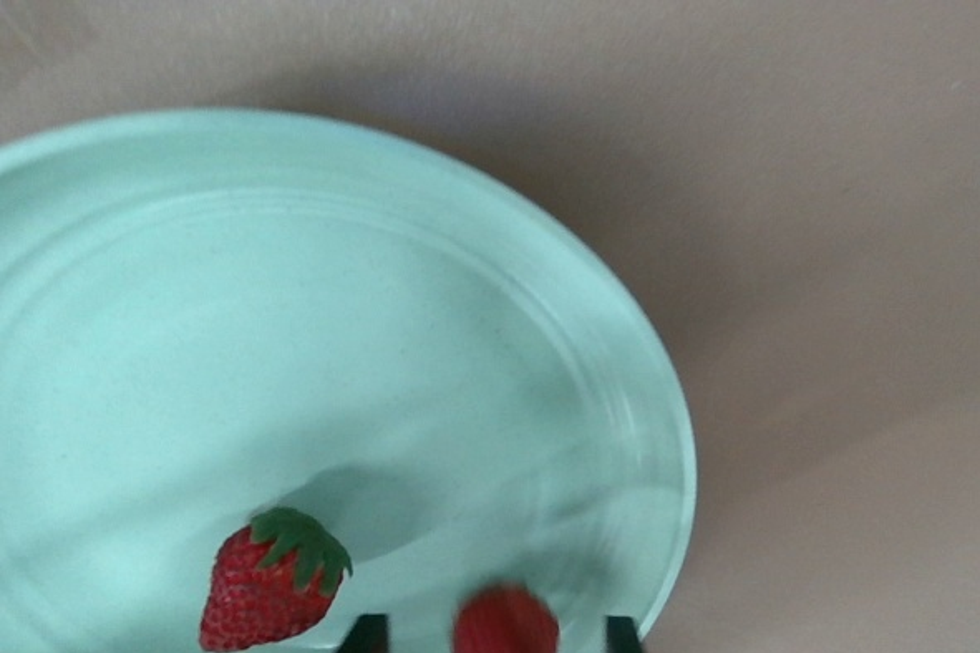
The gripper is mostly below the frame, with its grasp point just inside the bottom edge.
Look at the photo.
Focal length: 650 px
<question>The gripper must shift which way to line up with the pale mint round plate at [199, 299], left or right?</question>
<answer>From what I can see, left.</answer>
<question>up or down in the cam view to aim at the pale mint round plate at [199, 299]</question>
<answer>Up, in the image.</answer>
